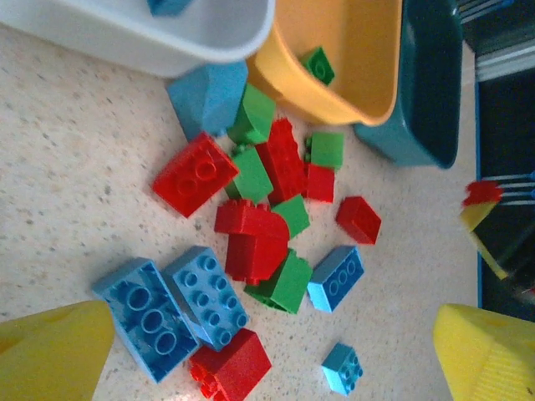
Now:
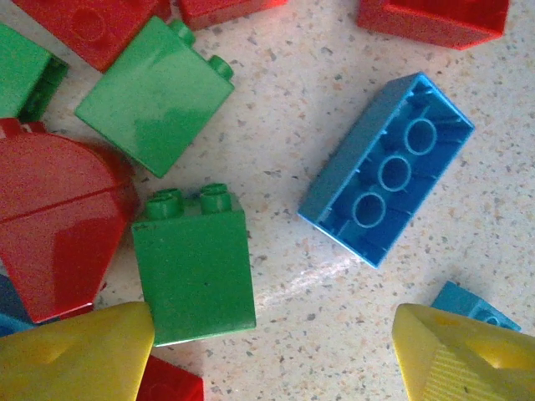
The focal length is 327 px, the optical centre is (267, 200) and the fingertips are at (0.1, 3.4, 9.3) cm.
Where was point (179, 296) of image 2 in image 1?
[290, 288]
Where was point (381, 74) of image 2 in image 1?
[336, 241]
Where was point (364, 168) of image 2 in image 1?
[336, 271]
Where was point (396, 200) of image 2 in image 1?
[339, 289]
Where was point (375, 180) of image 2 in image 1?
[337, 277]
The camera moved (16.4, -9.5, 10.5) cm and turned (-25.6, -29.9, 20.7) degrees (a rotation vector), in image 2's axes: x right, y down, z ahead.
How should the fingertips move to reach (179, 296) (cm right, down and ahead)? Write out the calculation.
Same point in image 1: (290, 288)
Lens distortion: small
Without the rotation = (290, 288) rotated by (25.6, 29.9, -20.7) degrees = (493, 88)
Shift in x = 493 - 179 = 314 px
Pixels from centre = 493 - 267 = 226 px
Depth = (focal length × move right - pixels from centre × move ahead) / shift = (327 × 16.4 - 226 × 10.5) / 314 = (5362.8 - 2373) / 314 = 2989.8 / 314 = 9.5 cm
Right of the camera = (x - centre x) × depth / focal length = (179 - 267) × 9.5 / 327 = -2.6 cm
Down from the camera = (y - centre y) × depth / focal length = (296 - 200) × 9.5 / 327 = 2.8 cm
Offset = (right, down, depth) - fingertips = (-2.6, 2.8, 9.5) - (0.1, 3.4, 9.3) = (-2.7, -0.6, 0.2) cm
Between the fingers? maybe
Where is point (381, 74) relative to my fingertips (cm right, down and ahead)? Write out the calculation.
Same point in image 1: (336, 241)
Lens distortion: small
Without the rotation = (336, 241) rotated by (25.6, 29.9, -20.7) degrees = (557, -2)
Shift in x = 557 - 381 = 176 px
Pixels from centre = 557 - 267 = 290 px
Depth = (focal length × move right - pixels from centre × move ahead) / shift = (327 × 16.4 - 290 × 10.5) / 176 = (5362.8 - 3045) / 176 = 2317.8 / 176 = 13.2 cm
Right of the camera = (x - centre x) × depth / focal length = (381 - 267) × 13.2 / 327 = 4.6 cm
Down from the camera = (y - centre y) × depth / focal length = (74 - 200) × 13.2 / 327 = -5.1 cm
Offset = (right, down, depth) - fingertips = (4.6, -5.1, 13.2) - (0.1, 3.4, 9.3) = (4.5, -8.5, 3.9) cm
Between the fingers? no
